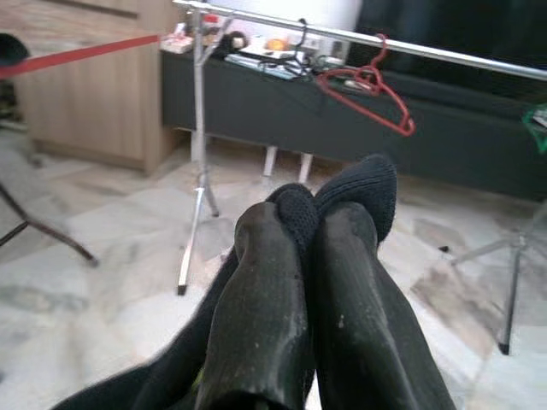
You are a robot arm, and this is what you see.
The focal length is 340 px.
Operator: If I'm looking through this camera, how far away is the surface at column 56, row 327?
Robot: About 89.0 cm
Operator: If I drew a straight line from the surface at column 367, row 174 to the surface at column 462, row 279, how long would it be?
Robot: About 146.9 cm
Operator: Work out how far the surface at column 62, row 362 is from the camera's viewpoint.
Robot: About 82.5 cm
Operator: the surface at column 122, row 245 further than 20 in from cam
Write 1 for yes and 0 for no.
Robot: 1
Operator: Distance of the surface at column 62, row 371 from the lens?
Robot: About 80.8 cm
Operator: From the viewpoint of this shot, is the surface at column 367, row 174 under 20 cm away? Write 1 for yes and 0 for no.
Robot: 1
